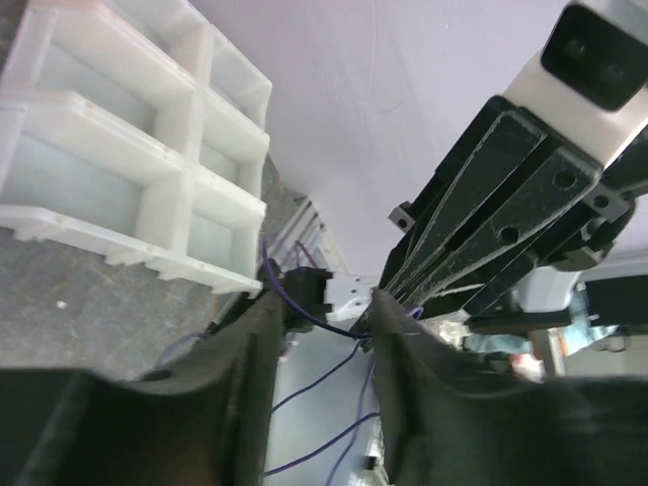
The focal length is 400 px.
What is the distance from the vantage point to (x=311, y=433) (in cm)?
70.1

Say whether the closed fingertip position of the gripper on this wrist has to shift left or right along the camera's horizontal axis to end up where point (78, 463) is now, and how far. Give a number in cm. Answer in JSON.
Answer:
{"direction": "left", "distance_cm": 1.9}

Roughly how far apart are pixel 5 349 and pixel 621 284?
1.029m

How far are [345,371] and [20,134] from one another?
0.684 m

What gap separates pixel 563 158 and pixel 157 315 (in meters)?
0.467

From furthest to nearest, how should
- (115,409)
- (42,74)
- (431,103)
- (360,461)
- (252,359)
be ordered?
1. (360,461)
2. (431,103)
3. (42,74)
4. (252,359)
5. (115,409)

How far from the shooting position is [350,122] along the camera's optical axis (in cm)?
73.4

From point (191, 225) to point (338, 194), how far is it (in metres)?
0.353

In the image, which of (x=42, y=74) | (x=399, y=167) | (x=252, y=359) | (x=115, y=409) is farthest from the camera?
(x=399, y=167)

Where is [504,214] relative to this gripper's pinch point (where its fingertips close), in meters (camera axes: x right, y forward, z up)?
(0.080, 0.027, 0.033)

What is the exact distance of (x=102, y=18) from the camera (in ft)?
1.352

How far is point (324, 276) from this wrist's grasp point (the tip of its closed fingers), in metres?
0.408

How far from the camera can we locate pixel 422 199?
0.755 ft

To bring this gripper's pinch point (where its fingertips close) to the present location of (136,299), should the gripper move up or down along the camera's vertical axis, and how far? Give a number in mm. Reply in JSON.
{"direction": "down", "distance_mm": 46}

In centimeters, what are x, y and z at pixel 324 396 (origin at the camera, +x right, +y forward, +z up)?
(-1.1, 76.2, -29.3)

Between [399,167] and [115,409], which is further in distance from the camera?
[399,167]

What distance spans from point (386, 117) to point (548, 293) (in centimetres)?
41.1

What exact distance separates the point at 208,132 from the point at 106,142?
196mm

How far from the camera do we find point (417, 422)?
6.7 cm

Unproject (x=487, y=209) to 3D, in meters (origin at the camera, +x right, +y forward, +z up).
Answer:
(0.073, 0.185, 0.016)

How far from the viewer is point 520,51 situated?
591 millimetres

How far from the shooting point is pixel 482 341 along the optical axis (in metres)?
1.655

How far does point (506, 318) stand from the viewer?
51.2 centimetres

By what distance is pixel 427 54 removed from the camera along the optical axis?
632 millimetres

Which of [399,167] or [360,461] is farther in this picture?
[360,461]

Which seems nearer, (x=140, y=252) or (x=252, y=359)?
(x=252, y=359)

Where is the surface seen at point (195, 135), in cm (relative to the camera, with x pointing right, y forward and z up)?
(-16.9, 49.6, 13.6)
